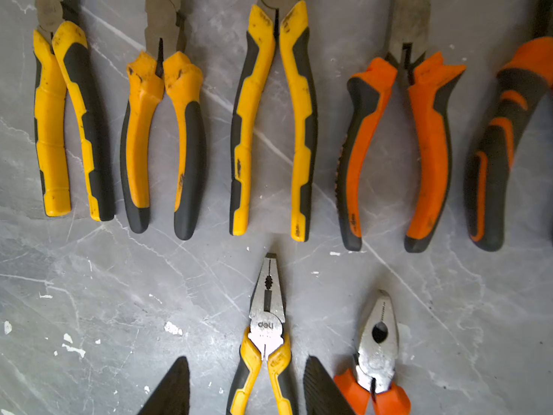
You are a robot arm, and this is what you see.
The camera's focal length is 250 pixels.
Is the gripper to the left of the orange-handled pliers near [375, 357] in the image?
Yes.
Camera distance of the yellow-handled pliers near [265, 344] (cm)?
Approximately 16.9 cm.
left/right distance from the fingertips to the yellow-handled pliers near [265, 344]
Measure in cm.
1.5 cm right.
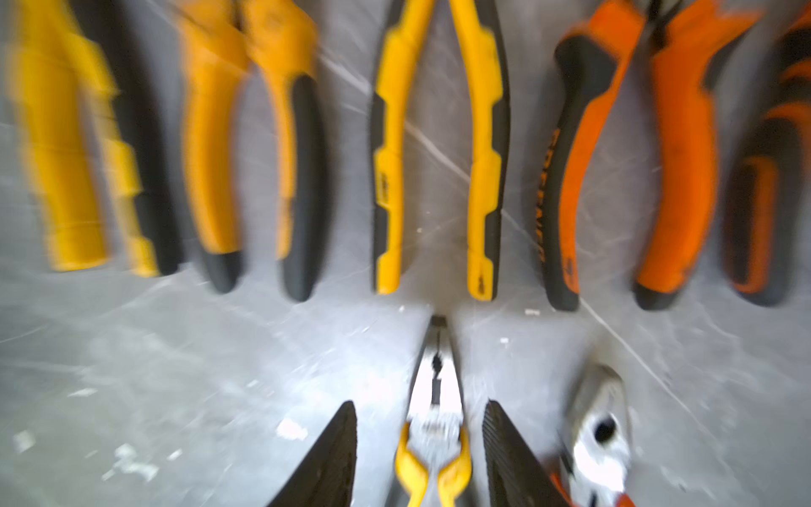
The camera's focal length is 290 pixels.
Is the gripper to the left of the yellow-handled pliers near [477, 28] in the image?
Yes.
Camera distance of the yellow-handled pliers near [477, 28] (cm)?
Approximately 9.5 cm.
